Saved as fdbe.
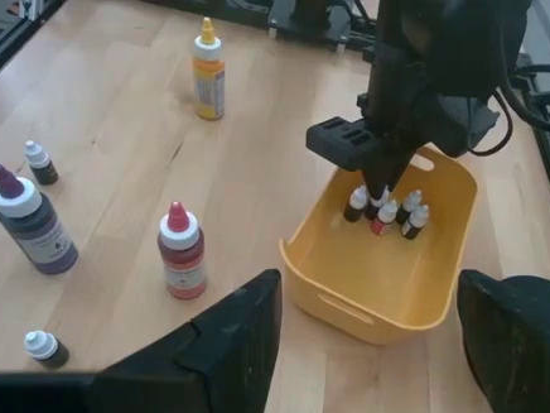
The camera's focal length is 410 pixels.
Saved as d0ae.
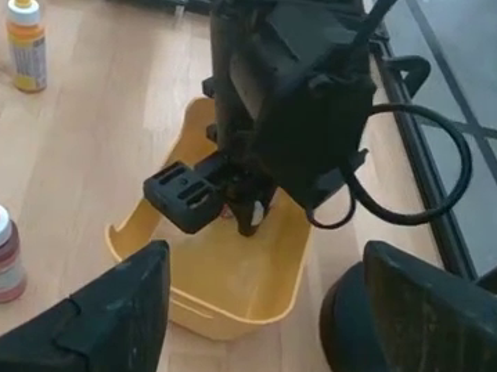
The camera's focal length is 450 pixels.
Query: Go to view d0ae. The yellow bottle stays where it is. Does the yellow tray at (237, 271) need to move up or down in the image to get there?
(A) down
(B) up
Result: (B)
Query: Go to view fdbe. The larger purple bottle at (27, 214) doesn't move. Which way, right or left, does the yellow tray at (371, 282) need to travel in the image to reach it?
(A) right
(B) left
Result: (B)
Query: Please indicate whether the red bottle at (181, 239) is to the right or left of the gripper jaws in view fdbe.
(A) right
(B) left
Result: (B)
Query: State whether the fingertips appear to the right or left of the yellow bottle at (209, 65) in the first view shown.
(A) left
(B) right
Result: (B)
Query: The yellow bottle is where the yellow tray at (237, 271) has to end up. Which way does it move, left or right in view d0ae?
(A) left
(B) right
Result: (A)
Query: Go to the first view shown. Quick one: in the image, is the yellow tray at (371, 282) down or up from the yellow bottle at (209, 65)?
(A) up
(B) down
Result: (B)
